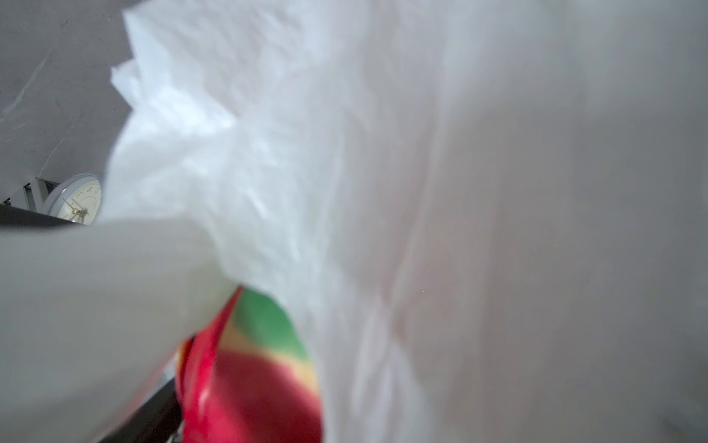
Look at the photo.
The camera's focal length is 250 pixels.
the point at (x=71, y=161) depth (mm) = 346
the point at (x=73, y=71) depth (mm) = 291
the point at (x=61, y=104) depth (mm) = 304
the point at (x=80, y=59) depth (mm) = 288
the point at (x=91, y=31) depth (mm) = 278
the point at (x=66, y=166) depth (mm) = 347
